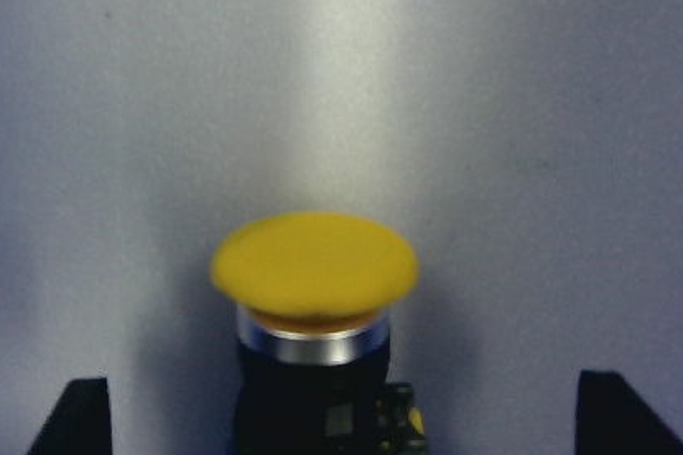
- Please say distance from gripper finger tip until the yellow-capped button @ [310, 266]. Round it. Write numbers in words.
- Three centimetres
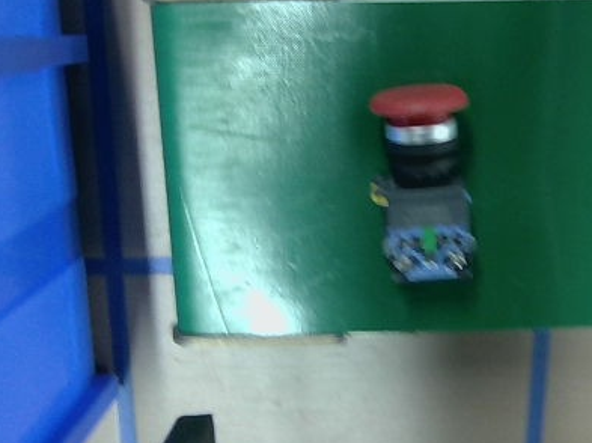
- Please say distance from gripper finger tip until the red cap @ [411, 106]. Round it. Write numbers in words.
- Fifteen centimetres
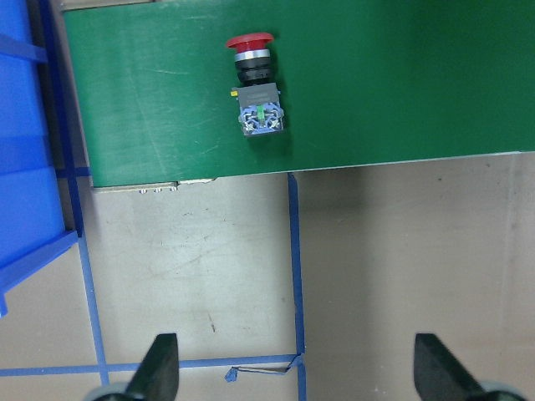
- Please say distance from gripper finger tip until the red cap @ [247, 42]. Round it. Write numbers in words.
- Twenty-five centimetres
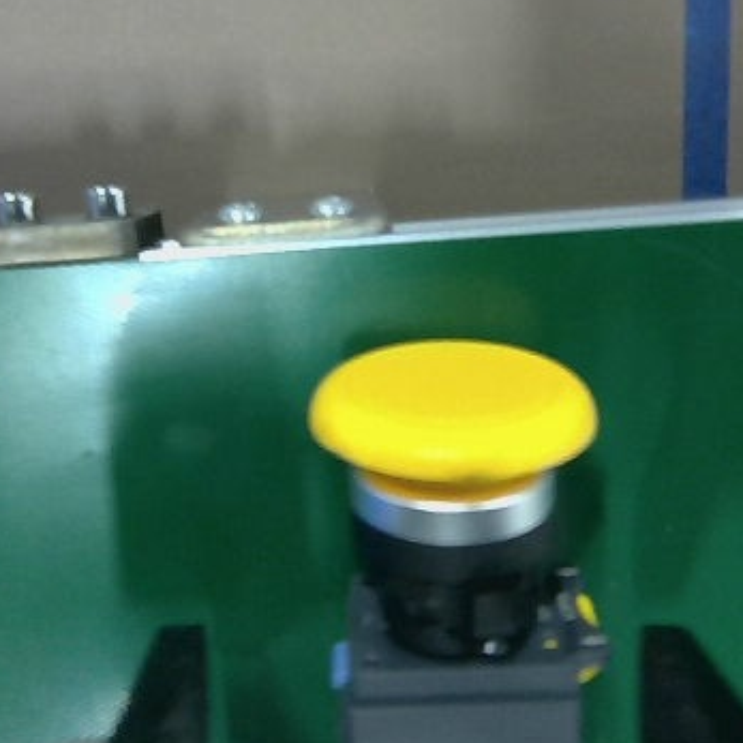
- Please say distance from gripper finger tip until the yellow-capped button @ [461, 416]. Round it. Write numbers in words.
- Five centimetres
